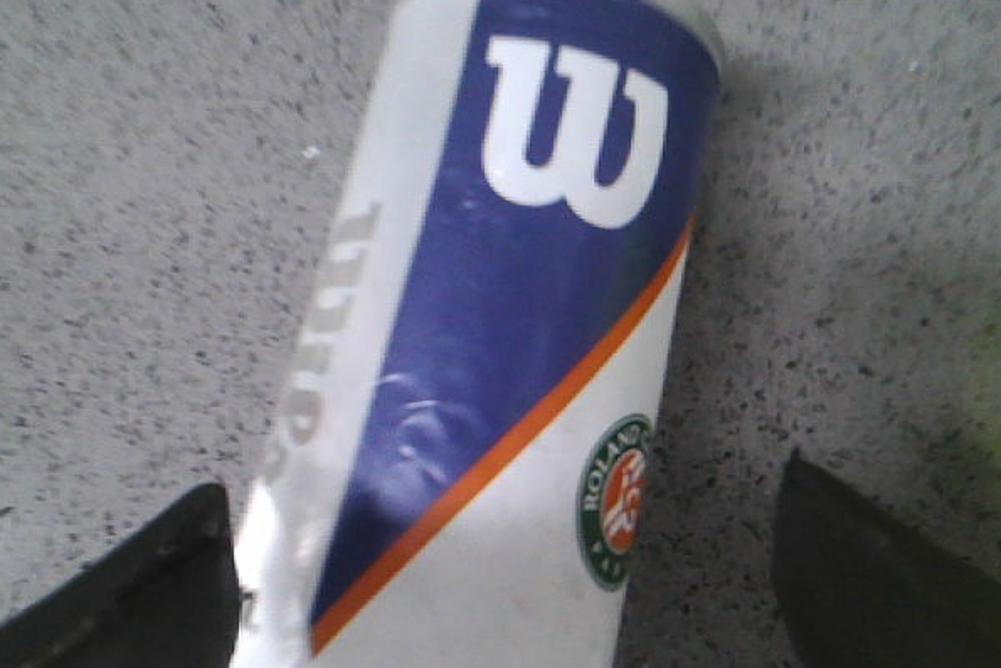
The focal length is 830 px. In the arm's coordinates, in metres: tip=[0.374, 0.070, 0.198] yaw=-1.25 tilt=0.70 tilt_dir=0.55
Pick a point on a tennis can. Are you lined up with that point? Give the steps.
Tennis can: pixel (495, 360)
Spot straight below the gripper: (528, 539)
Gap right in the picture: about -0.004 m
Gap up in the picture: about 0.028 m
Picture right, in the arm's axes = (cos(yaw), sin(yaw)) = (cos(-1.25), sin(-1.25)) = (0.315, -0.949)
Picture up, in the arm's axes = (-sin(yaw), cos(yaw)) = (0.949, 0.315)
Move = gap right * picture right + gap up * picture up = -0.004 * (0.315, -0.949) + 0.028 * (0.949, 0.315) = (0.025, 0.013) m
New position = tip + move = (0.374, 0.070) + (0.025, 0.013) = (0.399, 0.083) m
Length of the move = sqrt(0.025^2 + 0.013^2) = 0.028 m
Lined up (within 0.02 m)? 0.028 >= 0.02, so no
